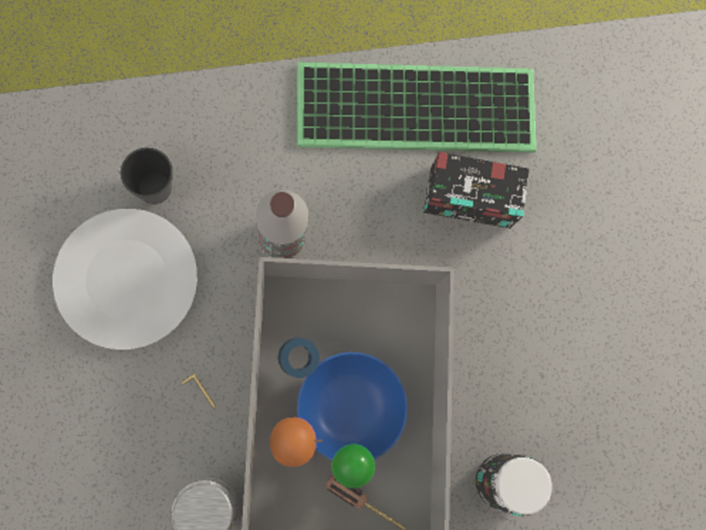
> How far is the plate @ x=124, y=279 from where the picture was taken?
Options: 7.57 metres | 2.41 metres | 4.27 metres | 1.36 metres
1.36 metres
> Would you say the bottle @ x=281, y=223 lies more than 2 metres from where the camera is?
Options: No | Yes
No
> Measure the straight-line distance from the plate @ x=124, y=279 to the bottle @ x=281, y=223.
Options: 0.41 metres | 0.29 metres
0.29 metres
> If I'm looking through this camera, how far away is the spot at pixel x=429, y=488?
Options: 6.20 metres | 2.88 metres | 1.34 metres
1.34 metres
